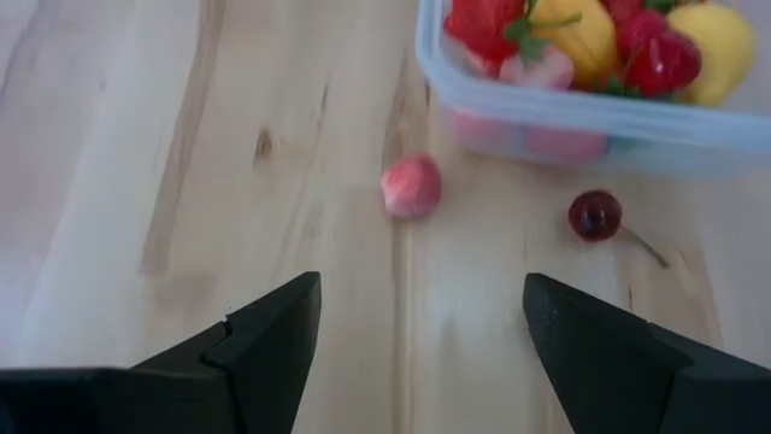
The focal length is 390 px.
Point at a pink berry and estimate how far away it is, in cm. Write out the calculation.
Pixel: (411, 187)
Edges: (407, 157), (417, 217)
Apparent span = sqrt((417 - 407)^2 + (217 - 157)^2) = 61 px
True span ≈ 2.8 cm
Depth = focal length * true span / apparent span = 390 * 2.8 / 61 = 17.9 cm
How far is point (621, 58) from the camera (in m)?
0.176
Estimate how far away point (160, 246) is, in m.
0.181
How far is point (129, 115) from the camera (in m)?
0.204
